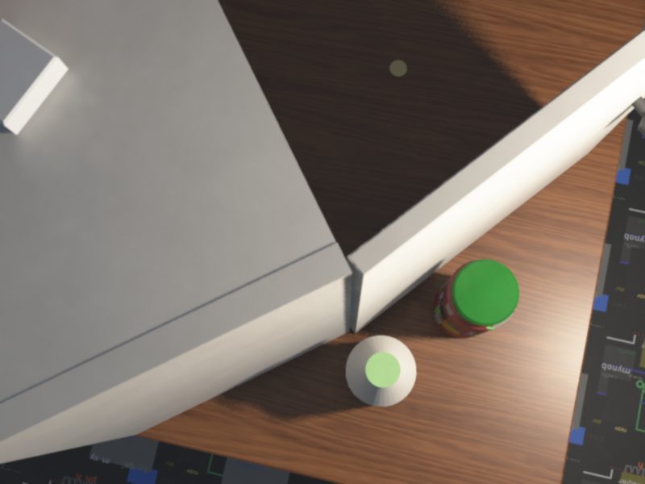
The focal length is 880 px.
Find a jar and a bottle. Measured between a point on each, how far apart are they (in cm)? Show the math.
Jar: pixel (476, 298), depth ≈ 76.6 cm
Bottle: pixel (380, 371), depth ≈ 75.7 cm
Gap across the image ≈ 10.4 cm
Depth gap = 76.6 − 75.7 = 0.9 cm
Straight-line distance = √(gap across the image² + depth gap²) = √(10.4² + 0.9²) = 10.4 cm
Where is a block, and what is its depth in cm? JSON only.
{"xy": [24, 76], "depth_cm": 46.0}
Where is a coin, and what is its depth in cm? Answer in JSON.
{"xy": [398, 68], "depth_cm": 96.1}
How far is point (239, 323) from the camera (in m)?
0.455
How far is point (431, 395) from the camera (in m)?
0.904
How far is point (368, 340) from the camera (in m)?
0.804
